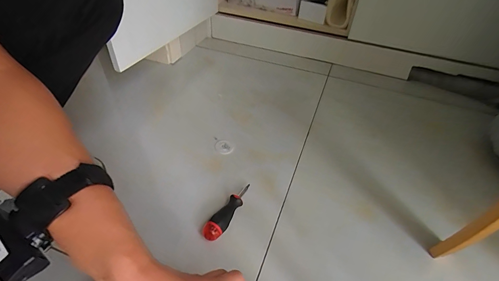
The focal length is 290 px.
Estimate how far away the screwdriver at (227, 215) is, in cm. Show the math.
Edges: (250, 184), (203, 236)
True span across the line of sight ≈ 13.9 cm
Apparent span = √((250 - 203)² + (236 - 184)²) = 70 px
Distance = focal length × true span / apparent span = 290 × 13.9 / 70 = 57.6 cm
